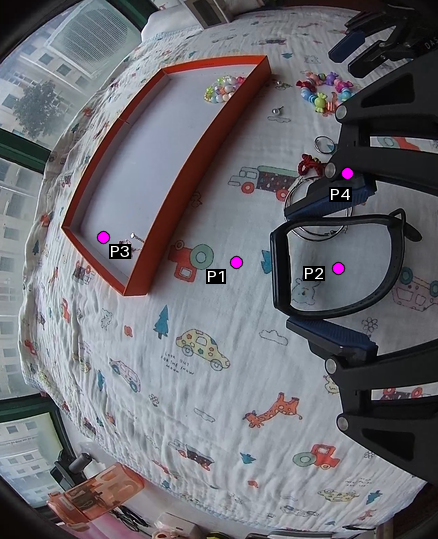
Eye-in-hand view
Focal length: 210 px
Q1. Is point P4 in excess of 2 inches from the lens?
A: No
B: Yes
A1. B

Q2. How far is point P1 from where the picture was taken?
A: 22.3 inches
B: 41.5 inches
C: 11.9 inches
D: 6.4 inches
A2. D

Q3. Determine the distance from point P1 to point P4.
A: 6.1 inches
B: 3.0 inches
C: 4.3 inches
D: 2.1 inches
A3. C

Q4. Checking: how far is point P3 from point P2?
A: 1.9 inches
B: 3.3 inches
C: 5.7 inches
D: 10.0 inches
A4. D

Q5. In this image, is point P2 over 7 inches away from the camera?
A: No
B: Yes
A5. A

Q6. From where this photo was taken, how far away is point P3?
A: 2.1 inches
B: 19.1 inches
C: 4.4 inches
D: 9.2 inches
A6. D

